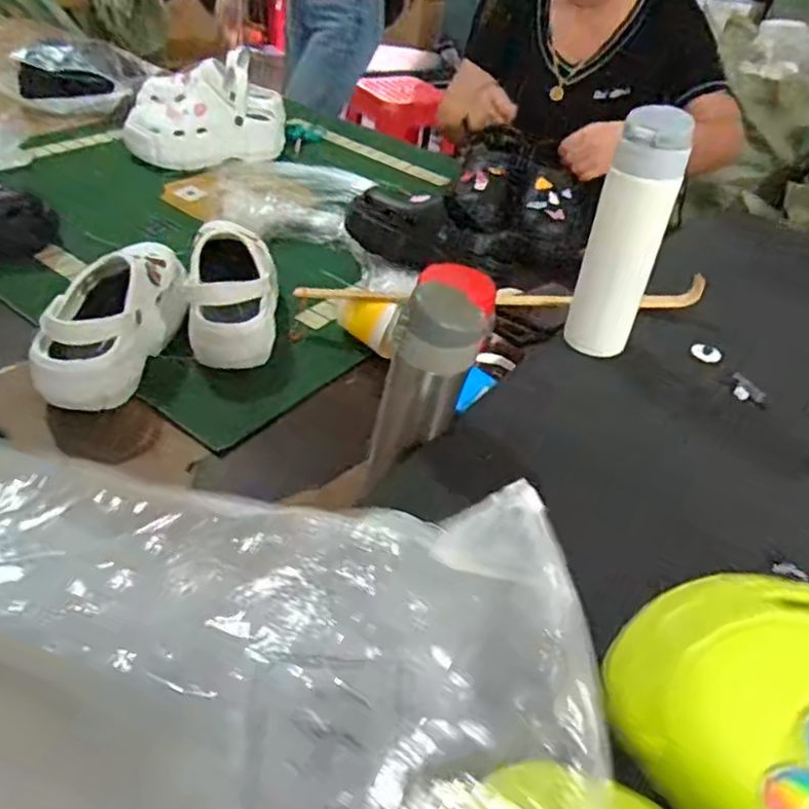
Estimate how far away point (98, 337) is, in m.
0.68
